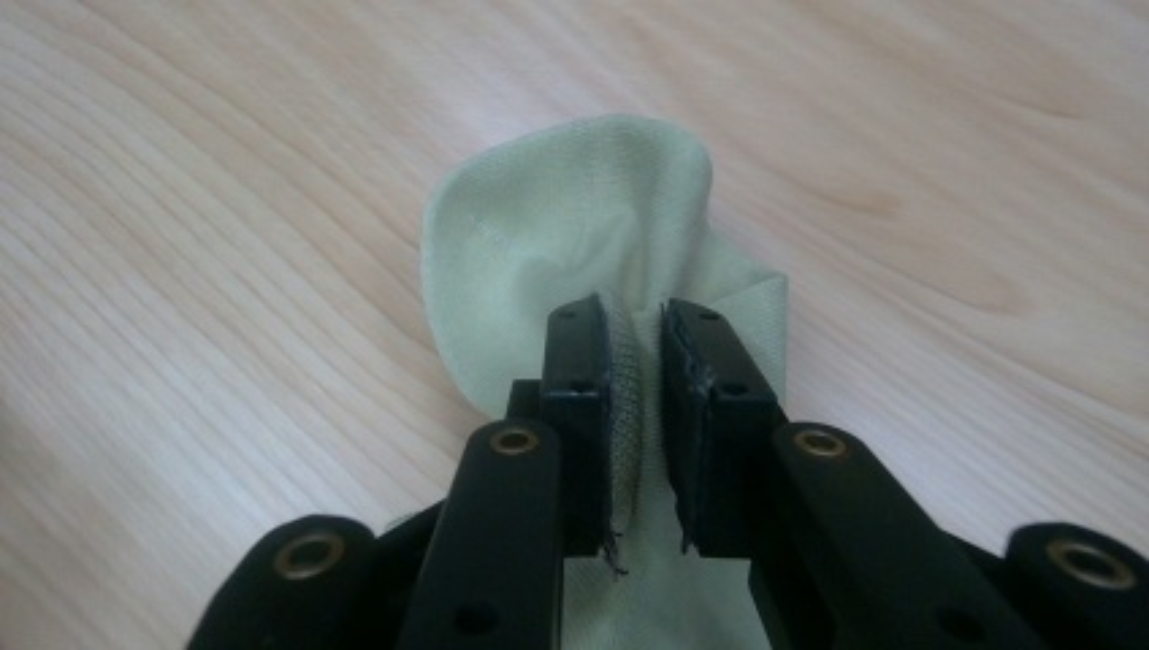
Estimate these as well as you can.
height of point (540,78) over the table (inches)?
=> It's 0.0 in up.
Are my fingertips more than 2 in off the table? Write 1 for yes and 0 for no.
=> 0
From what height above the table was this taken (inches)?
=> The camera is at 5.8 in.
